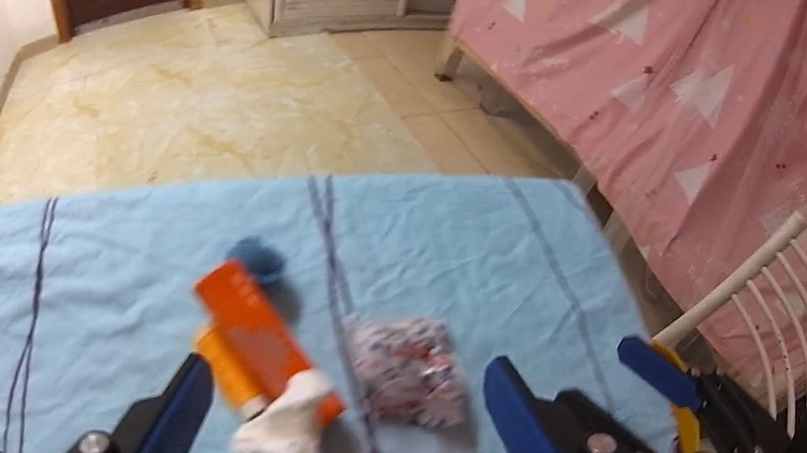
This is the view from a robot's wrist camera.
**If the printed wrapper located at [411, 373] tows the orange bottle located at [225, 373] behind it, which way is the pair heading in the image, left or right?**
right

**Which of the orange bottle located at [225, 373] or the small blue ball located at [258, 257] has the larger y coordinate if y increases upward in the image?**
the small blue ball

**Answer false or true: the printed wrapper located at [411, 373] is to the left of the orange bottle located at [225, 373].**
false

